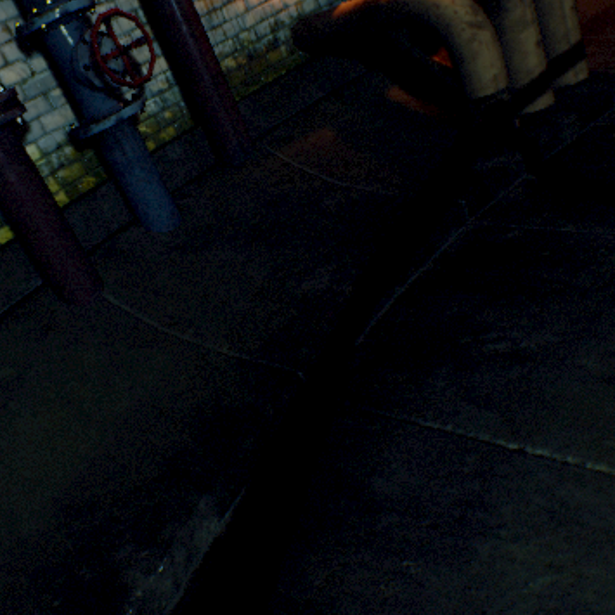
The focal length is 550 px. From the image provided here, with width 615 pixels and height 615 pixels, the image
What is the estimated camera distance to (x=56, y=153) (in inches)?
101

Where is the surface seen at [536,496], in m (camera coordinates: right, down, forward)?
(0.49, 0.41, 1.43)

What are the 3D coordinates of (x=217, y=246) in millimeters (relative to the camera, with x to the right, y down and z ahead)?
(-454, -307, 2652)

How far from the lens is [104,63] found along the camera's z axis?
2.10 metres

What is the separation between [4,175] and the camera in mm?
2024

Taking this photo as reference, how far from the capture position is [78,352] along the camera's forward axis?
7.19 ft

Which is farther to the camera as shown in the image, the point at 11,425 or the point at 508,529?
the point at 11,425

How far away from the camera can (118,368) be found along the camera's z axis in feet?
7.02

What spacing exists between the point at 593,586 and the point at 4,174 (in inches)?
86.0

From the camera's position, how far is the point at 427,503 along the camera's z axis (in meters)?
1.50

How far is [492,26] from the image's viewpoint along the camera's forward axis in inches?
110

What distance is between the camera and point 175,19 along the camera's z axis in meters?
2.59

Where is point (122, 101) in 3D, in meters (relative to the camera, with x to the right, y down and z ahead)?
(-0.89, -0.99, 2.43)

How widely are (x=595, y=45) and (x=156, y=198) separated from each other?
270cm

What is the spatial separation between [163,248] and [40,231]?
63 cm

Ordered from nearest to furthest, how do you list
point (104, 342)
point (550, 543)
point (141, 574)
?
point (550, 543) → point (141, 574) → point (104, 342)

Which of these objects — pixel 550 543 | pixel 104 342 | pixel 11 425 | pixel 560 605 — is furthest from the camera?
pixel 104 342

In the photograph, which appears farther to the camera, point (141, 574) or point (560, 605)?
point (141, 574)

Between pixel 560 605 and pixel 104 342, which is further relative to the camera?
pixel 104 342

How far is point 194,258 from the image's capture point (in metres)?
2.59

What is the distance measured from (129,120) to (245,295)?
102 centimetres

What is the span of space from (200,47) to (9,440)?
206 centimetres

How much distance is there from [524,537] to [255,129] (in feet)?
8.58
